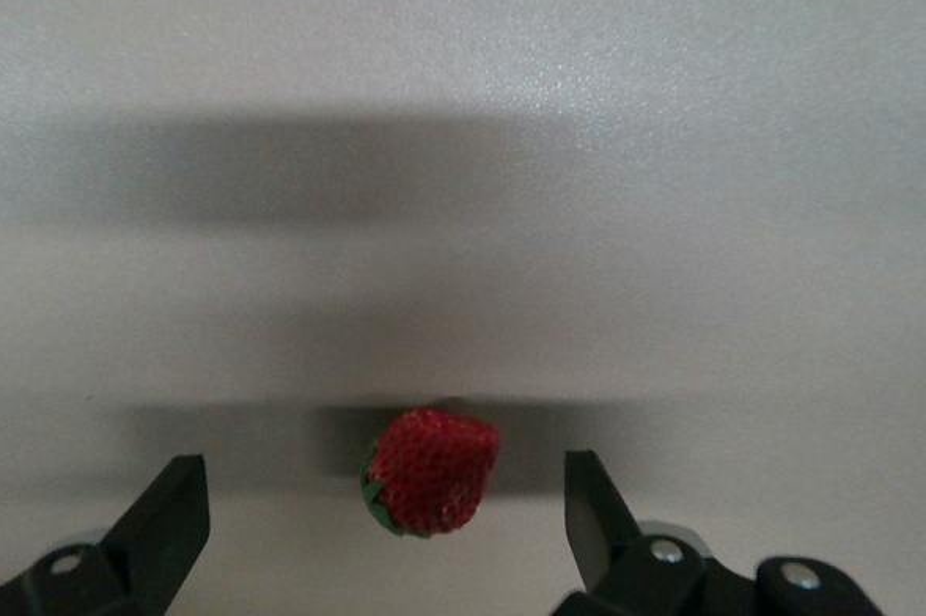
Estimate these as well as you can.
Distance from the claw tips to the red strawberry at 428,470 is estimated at 20 millimeters.
